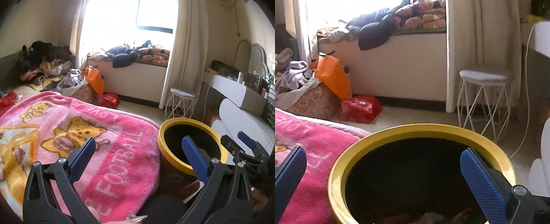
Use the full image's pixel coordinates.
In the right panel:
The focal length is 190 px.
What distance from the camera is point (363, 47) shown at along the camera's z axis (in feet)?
5.153

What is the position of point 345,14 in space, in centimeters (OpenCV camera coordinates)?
(-78.6, -118.1, 199.3)

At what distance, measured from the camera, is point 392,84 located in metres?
1.655

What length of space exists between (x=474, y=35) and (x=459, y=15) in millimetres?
182

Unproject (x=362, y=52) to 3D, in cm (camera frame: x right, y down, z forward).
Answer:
(-44.5, -53.5, 161.6)

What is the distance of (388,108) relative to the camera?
1.737m

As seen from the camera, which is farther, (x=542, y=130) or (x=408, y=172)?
(x=542, y=130)

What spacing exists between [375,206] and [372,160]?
10.1cm

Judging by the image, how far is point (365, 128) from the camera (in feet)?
4.727

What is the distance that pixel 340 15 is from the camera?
2000 mm

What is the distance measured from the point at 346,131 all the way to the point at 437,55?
115.1cm

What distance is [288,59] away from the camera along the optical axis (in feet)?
5.210

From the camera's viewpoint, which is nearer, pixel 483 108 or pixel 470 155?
pixel 470 155

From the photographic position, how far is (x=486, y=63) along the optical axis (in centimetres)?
123.0

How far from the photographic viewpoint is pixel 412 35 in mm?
1408

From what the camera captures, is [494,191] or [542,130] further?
[542,130]

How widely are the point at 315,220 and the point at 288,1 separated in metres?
2.134

